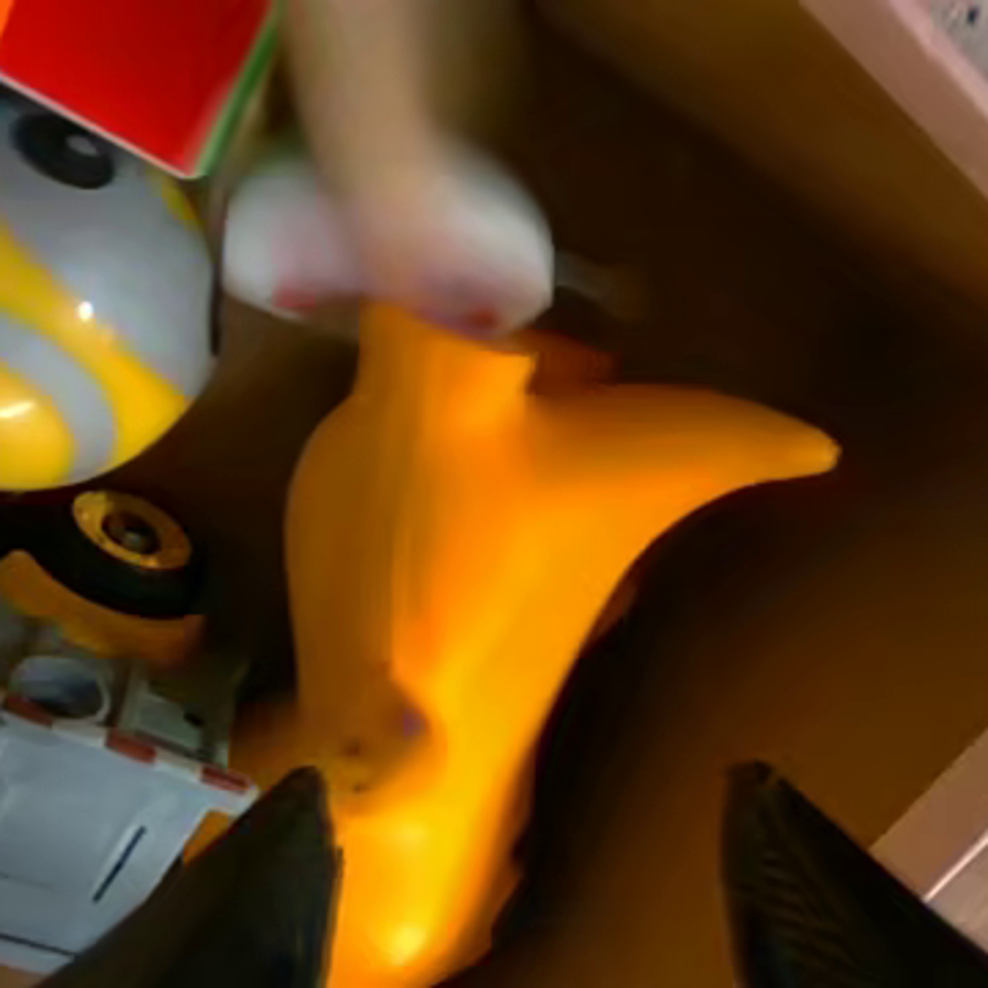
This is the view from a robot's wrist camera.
How far do the arm's fingertips sit from the orange toy located at (489, 495)?
About 5.0 centimetres.

